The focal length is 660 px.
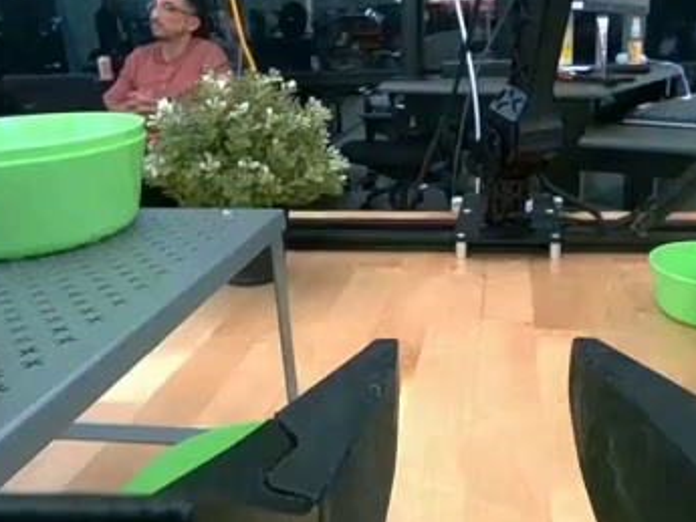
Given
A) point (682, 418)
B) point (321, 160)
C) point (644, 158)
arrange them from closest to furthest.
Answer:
point (682, 418) < point (321, 160) < point (644, 158)

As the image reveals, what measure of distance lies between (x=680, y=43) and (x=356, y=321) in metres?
2.834

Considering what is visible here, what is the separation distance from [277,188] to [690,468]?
582 millimetres

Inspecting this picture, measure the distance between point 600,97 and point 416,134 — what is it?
1.709 feet

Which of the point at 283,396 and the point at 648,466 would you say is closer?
the point at 648,466

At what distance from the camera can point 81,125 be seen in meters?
0.385

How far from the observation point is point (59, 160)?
0.941 feet

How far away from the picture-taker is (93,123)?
386 millimetres

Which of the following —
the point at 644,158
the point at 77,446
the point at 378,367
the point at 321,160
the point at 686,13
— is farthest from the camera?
the point at 686,13

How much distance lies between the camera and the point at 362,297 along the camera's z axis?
0.661 m

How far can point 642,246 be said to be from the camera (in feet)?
2.336

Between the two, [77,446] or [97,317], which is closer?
[97,317]

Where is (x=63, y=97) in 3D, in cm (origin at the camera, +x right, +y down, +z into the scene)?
(-120.9, -70.4, 296.7)

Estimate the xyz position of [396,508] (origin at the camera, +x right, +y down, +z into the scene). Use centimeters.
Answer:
(2.7, 13.5, 35.3)

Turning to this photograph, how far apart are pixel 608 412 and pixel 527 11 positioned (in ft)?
2.099

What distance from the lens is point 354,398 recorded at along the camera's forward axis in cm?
8.2

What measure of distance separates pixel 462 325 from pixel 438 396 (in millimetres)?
123

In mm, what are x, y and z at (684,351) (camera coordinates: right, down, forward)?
(269, 73, 492)

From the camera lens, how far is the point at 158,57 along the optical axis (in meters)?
2.270

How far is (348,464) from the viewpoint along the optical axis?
6.7 cm

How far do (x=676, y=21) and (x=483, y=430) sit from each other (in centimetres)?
296.5

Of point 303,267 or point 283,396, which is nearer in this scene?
point 283,396

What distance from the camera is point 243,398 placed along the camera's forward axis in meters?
0.490
